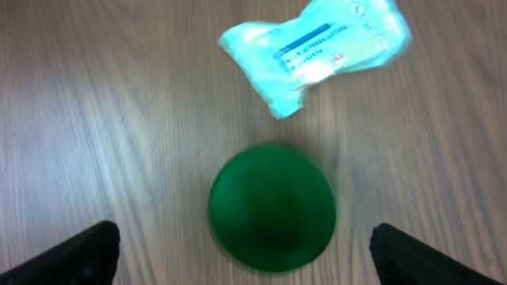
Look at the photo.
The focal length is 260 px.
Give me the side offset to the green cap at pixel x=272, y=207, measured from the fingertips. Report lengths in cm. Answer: Right by 1.0 cm.
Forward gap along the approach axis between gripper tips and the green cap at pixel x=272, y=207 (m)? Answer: 0.030 m.
